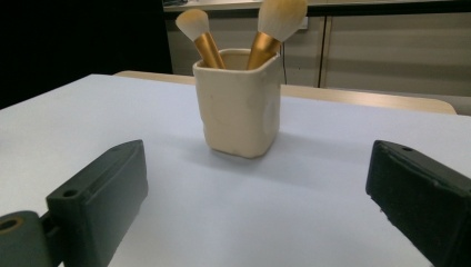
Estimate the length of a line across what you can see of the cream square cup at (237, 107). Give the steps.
True size ≈ 13.2 cm
Opposite edges: (237, 49), (237, 155)
Size in pixels = 155 − 49 = 106 px
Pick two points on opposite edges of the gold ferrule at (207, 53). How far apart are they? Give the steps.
True size ≈ 2.0 cm
Opposite edges: (201, 57), (217, 49)
Size in pixels = √((217 − 201)² + (57 − 49)²) = 18 px
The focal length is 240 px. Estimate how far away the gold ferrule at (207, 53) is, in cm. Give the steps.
Distance from the camera = focal length × true size / size in pixels = 240 × 2.0 / 18 = 26.7 cm
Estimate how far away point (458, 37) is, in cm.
111.5
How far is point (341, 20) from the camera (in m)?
1.273
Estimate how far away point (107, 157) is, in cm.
7.8
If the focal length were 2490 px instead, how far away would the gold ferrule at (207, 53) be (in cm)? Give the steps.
Distance from the camera = focal length × true size / size in pixels = 2490 × 2.0 / 18 = 276.7 cm
